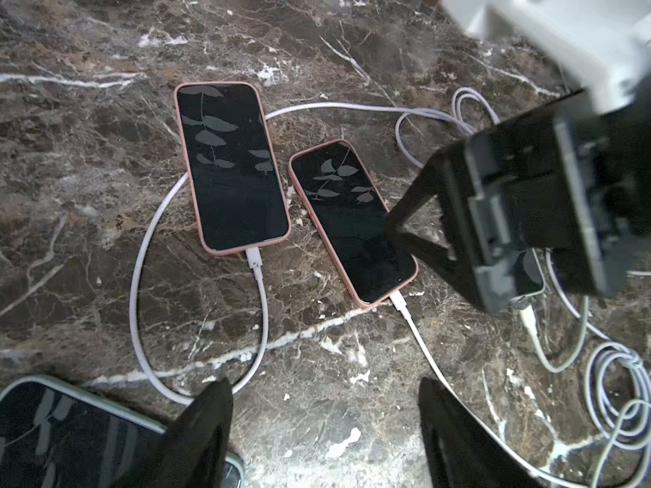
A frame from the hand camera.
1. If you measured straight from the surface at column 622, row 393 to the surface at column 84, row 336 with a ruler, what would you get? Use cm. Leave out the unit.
50.9
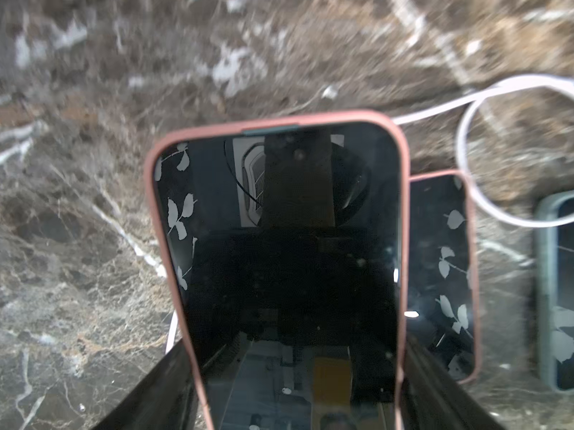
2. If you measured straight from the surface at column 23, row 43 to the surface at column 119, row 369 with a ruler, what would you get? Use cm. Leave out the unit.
20.0
